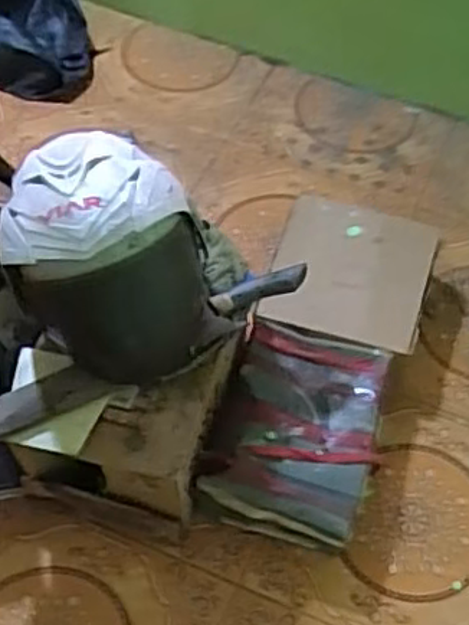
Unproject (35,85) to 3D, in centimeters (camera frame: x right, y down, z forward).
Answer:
(-39.4, -44.7, 173.0)

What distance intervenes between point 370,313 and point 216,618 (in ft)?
1.678

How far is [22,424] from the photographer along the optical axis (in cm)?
105.8

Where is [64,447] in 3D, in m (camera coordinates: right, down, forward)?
(-0.216, 0.171, 1.050)

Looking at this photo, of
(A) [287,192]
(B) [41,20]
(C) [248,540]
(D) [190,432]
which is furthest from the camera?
(B) [41,20]

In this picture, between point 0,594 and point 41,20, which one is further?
point 41,20

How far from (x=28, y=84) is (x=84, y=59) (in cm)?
12.6

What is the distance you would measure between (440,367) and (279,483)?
0.386m

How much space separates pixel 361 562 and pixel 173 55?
1136 mm

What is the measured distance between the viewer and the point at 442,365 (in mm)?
1336

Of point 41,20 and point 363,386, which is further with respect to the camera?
point 41,20

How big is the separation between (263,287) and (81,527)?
0.443 m

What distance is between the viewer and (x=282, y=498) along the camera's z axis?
1107mm

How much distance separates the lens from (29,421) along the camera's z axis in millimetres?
1061

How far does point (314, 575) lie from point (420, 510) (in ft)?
0.634

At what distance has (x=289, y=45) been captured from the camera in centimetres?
175.0

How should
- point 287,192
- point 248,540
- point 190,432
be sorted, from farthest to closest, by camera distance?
point 287,192 > point 248,540 > point 190,432

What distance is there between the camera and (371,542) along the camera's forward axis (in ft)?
3.881

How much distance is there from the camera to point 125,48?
5.828ft

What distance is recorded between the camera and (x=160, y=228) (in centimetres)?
98.6

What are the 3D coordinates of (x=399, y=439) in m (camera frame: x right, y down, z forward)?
(0.261, 0.201, 1.279)

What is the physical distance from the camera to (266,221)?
155.2 cm

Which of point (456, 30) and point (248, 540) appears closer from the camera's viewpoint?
point (248, 540)
